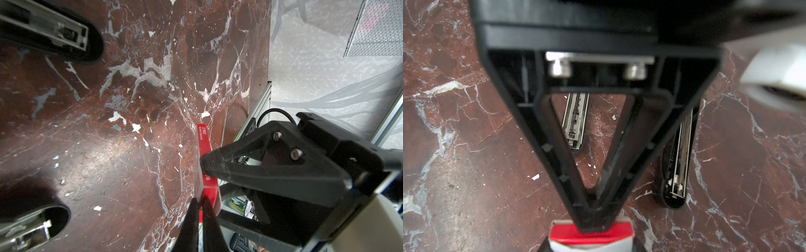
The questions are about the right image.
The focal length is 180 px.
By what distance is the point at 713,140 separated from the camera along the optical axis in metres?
0.254

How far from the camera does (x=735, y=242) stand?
207 millimetres

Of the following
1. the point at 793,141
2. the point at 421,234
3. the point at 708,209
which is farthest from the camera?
the point at 793,141

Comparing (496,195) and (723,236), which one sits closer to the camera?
(496,195)

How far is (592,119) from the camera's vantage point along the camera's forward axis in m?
0.224

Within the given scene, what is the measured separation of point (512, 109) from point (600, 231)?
63 mm

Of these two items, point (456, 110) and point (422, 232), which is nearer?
point (422, 232)

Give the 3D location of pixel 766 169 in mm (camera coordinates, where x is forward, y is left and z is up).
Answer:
(256, -212, -55)

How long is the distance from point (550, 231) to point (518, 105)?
61 mm

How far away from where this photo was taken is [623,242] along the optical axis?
0.257 feet

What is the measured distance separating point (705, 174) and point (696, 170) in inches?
0.48

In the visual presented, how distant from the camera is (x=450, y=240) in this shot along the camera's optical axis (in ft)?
0.475

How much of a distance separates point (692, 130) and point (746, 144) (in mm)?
105

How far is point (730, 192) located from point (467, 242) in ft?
0.944

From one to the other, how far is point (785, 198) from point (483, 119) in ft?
1.237

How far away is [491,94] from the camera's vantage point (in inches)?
8.10

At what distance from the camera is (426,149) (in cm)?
16.8

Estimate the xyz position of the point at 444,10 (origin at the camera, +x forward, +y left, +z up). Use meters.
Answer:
(0.236, 0.212, 0.143)

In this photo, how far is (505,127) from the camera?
0.641 ft

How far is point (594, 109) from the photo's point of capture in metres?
0.230

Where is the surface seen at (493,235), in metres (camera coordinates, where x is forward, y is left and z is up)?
(0.154, 0.103, -0.095)

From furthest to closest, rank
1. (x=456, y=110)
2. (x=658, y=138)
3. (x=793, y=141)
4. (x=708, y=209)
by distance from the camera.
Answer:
(x=793, y=141)
(x=708, y=209)
(x=456, y=110)
(x=658, y=138)

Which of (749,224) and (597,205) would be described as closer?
(597,205)
